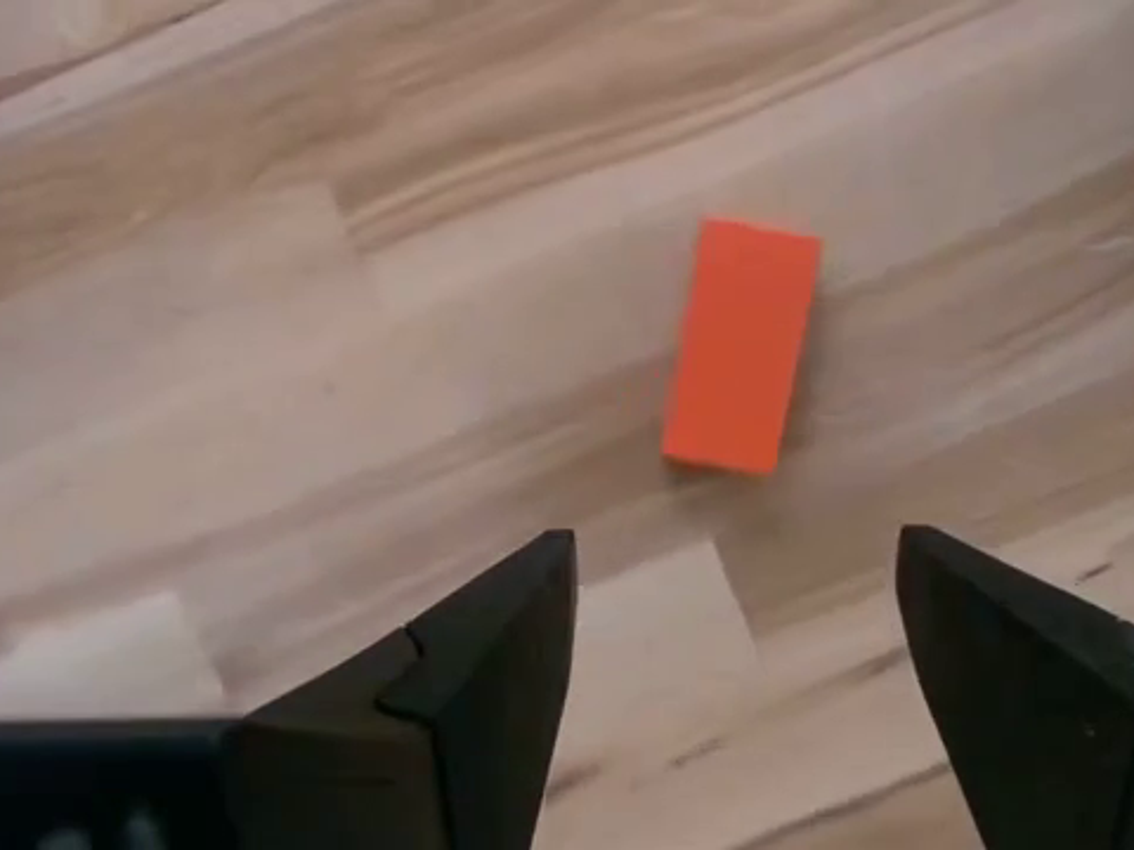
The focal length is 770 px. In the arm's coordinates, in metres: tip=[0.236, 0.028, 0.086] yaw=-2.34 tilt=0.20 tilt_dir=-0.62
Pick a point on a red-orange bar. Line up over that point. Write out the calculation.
Red-orange bar: pixel (745, 348)
Where the gripper would land: (726, 444)
Error right in the picture: about 0.005 m
Error up in the picture: about 0.024 m
Picture right, in the arm's axes = (cos(yaw), sin(yaw)) = (cos(-2.34), sin(-2.34)) = (-0.696, -0.718)
Picture up, in the arm's axes = (-sin(yaw), cos(yaw)) = (0.718, -0.696)
Move = error right * picture right + error up * picture up = 0.005 * (-0.696, -0.718) + 0.024 * (0.718, -0.696) = (0.014, -0.020) m
Goal = tip + move = (0.236, 0.028) + (0.014, -0.020) = (0.250, 0.008) m
Distance to move = sqrt(0.014^2 + (-0.020)^2) = 0.024 m
Lined up already (within 0.02 m)? 0.024 >= 0.02, so no
